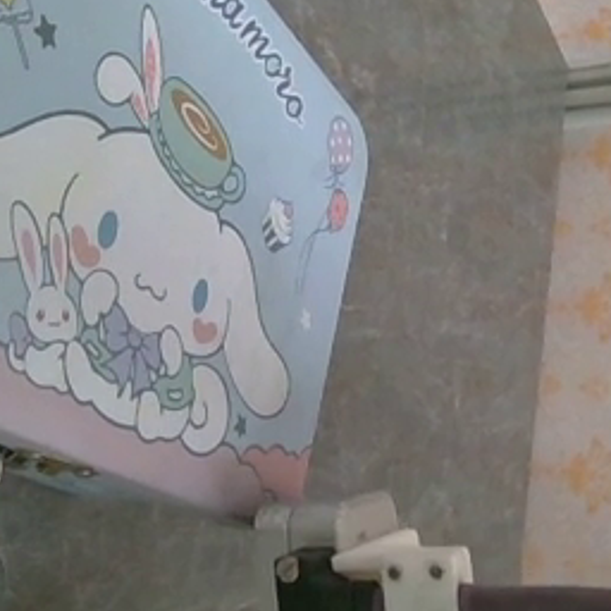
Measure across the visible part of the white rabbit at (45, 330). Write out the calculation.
Actual size ≈ 2.9 cm
Opposite edges: (44, 385), (47, 234)
Size in the image = √((47 - 44)² + (385 - 234)²) = 151 px
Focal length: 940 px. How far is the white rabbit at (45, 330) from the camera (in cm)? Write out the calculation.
Distance = focal length · actual size / size in the image = 940 · 2.9 / 151 = 18.1 cm
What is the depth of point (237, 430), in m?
0.236
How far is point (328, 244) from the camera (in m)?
0.274
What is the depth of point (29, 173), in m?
0.176
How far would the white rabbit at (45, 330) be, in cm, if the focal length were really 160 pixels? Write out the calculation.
Distance = focal length · actual size / size in the image = 160 · 2.9 / 151 = 3.1 cm
